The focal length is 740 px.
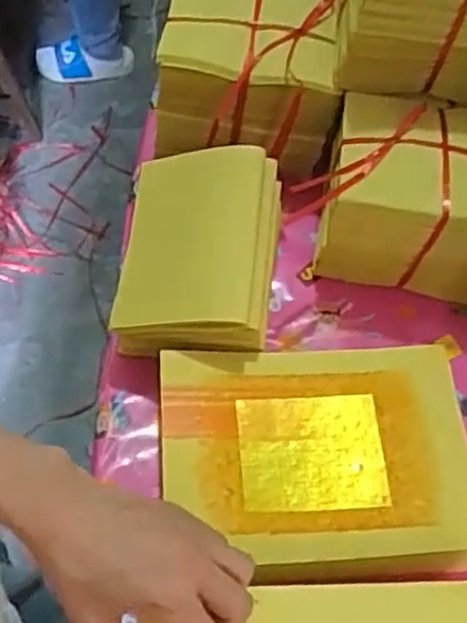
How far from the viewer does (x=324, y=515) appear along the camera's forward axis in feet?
1.75

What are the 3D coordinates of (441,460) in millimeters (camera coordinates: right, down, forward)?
(154, 110, 556)

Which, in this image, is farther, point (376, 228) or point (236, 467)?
point (376, 228)

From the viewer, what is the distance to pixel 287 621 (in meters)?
0.45

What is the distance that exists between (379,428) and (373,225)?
0.16 m

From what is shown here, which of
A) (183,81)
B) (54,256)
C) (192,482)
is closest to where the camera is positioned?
(192,482)

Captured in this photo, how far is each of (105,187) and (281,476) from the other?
46.06 inches

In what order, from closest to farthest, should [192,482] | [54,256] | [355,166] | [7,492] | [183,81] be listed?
[7,492], [192,482], [355,166], [183,81], [54,256]

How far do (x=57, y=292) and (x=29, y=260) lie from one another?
92mm

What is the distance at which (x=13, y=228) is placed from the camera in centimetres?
153.0

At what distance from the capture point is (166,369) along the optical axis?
0.57 metres

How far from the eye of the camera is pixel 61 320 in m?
1.49

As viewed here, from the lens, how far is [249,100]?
65.5cm

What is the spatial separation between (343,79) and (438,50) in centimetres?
7.9

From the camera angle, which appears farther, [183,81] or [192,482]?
[183,81]

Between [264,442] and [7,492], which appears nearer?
[7,492]

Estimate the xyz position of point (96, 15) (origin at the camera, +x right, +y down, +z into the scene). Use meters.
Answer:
(-0.304, -0.658, 1.617)

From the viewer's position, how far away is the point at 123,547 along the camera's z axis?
38.4cm

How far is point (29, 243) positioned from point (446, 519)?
47.20 inches

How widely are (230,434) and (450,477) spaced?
0.16m

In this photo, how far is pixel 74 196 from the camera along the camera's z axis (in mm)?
1591

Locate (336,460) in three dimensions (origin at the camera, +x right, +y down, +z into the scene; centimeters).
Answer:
(7.6, 11.0, 55.4)

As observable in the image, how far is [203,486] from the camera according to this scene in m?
0.53
